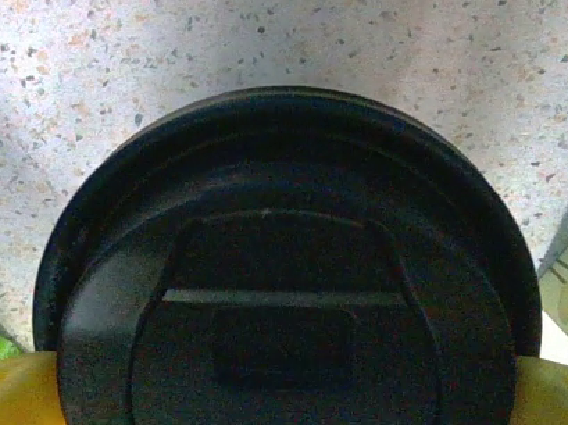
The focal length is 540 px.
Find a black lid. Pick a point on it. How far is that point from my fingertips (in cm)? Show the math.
Where the fingertips would meet: at (279, 383), depth ≈ 9.3 cm
Black lid: at (286, 293), depth ≈ 8.0 cm
Forward = object depth − fingertip depth = 8.0 − 9.3 = -1.3 cm
Right of the fingertips ≈ 0.1 cm
Down from the fingertips ≈ -1.8 cm
Distance = √(forward² + right² + down²) = √((-1.3)² + 0.1² + (-1.8)²) = 2.2 cm
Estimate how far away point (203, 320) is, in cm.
8.2
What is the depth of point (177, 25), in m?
0.19
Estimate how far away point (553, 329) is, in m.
0.21
